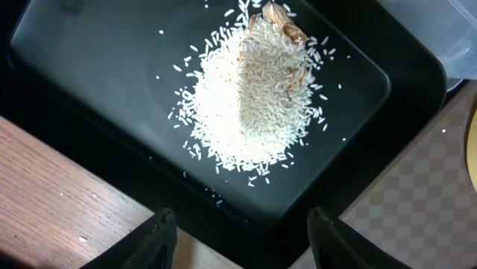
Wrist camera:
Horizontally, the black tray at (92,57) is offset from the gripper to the left.
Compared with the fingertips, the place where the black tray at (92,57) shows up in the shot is higher.
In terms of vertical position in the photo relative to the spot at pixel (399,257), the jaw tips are further up.
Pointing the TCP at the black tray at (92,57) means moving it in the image up.
